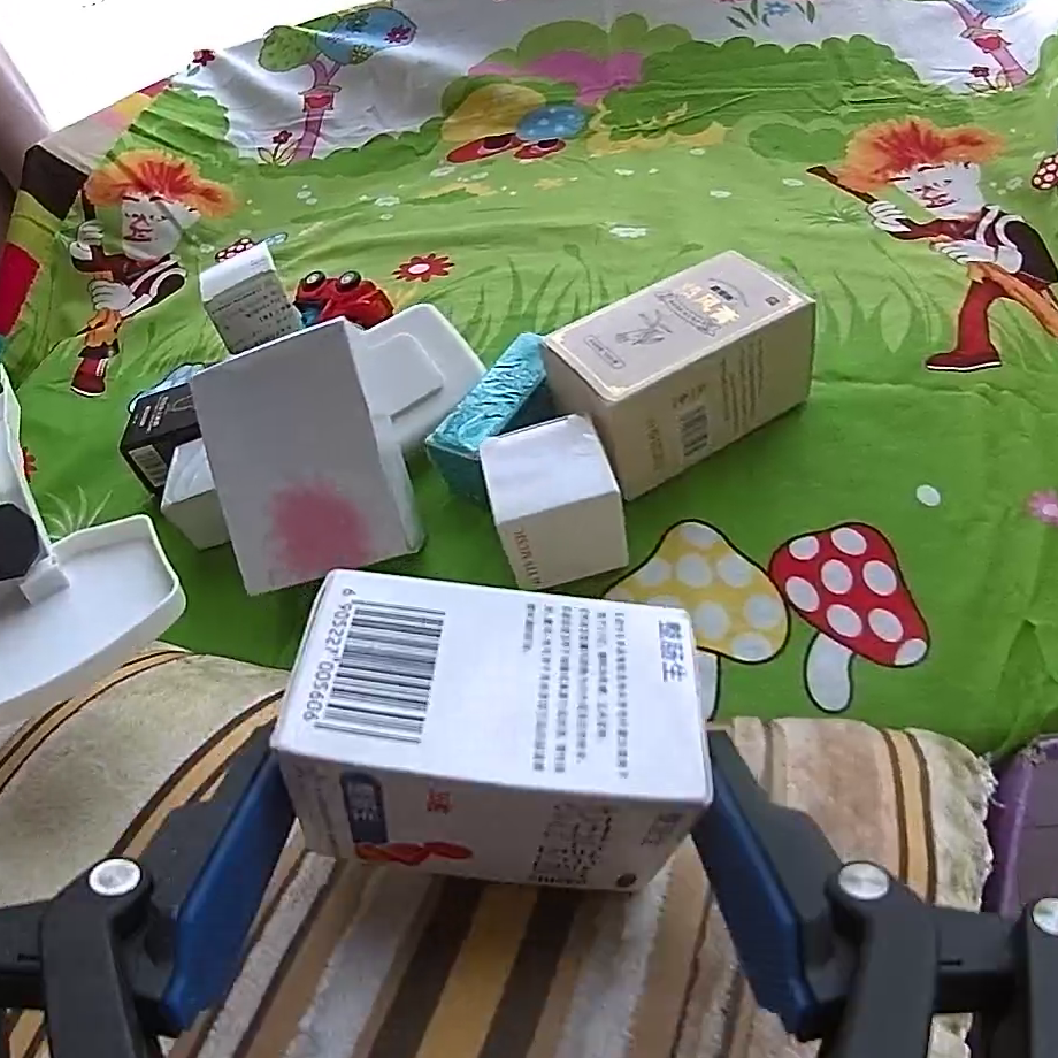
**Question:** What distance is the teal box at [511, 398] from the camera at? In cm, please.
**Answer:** 27.0 centimetres

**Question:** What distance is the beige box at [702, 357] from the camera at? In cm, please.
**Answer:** 23.1 centimetres

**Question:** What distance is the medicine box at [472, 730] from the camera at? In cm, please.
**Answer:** 10.2 centimetres

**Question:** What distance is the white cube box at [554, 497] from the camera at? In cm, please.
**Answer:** 22.2 centimetres

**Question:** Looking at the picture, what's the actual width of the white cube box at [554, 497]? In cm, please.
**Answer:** 4.0 centimetres

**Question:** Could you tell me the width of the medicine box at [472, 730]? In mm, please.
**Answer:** 65 millimetres

